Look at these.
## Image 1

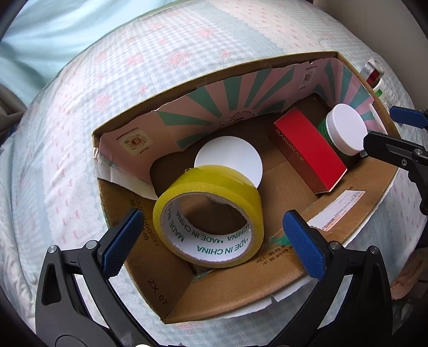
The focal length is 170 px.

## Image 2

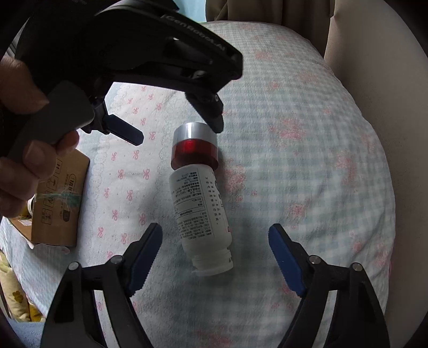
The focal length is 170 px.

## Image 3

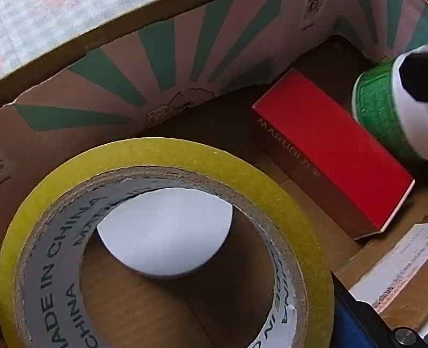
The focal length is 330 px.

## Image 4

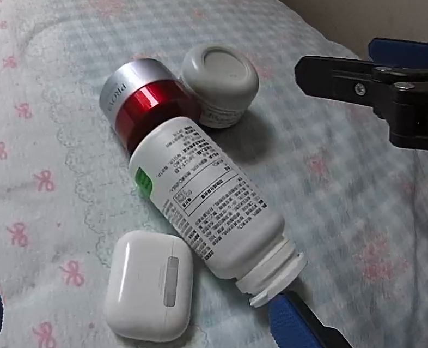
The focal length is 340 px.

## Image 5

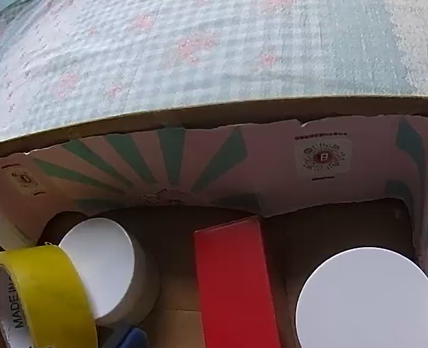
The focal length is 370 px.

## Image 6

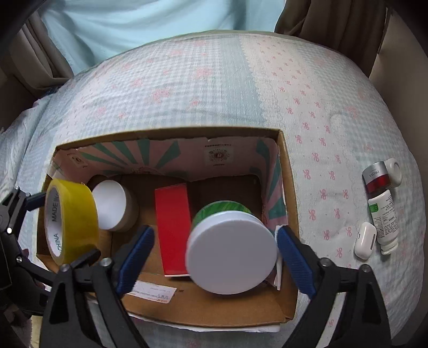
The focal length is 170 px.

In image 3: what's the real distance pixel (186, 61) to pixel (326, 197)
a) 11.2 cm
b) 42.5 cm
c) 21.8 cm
a
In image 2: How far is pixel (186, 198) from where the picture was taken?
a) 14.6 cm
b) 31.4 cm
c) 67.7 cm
a
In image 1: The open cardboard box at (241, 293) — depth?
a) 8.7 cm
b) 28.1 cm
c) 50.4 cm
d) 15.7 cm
a
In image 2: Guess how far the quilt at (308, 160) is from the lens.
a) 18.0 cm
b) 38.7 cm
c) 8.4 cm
a
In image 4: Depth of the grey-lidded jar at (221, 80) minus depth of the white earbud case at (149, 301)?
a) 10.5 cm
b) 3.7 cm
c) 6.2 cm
c
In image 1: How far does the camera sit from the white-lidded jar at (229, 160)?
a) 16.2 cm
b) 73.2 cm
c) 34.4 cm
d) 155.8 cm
a
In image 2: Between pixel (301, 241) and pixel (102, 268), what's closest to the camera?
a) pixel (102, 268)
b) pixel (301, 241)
a
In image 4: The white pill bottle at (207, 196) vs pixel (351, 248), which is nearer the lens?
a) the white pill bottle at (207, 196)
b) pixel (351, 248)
a
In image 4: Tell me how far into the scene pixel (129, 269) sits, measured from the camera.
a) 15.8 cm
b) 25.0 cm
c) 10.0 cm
a
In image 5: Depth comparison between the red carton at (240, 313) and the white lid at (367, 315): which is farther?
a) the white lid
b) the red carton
b
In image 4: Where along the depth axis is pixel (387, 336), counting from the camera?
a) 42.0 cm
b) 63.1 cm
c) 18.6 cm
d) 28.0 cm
c
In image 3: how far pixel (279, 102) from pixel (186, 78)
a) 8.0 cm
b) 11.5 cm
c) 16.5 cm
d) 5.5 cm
d
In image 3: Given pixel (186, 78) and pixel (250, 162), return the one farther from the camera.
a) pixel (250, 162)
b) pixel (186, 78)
a
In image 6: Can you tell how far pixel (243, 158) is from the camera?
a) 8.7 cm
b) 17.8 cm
b
